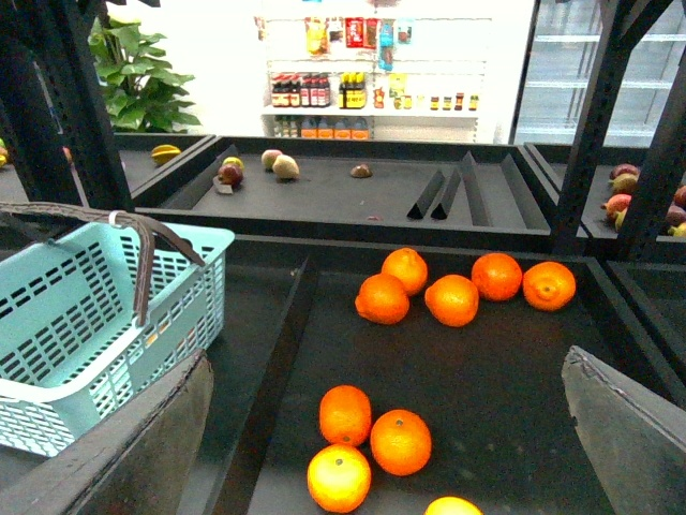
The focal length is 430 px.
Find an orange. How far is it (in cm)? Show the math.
Position in the image: (399, 440)
Opposite edges: (401, 409), (401, 475)
Size in the image = 475 − 409 = 66 px
Actual size ≈ 8.0 cm
Depth = focal length × actual size ÷ size in the image = 430 × 8.0 ÷ 66 = 52.1 cm
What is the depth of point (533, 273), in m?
0.813
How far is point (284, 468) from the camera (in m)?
0.557
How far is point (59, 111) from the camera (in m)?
0.836
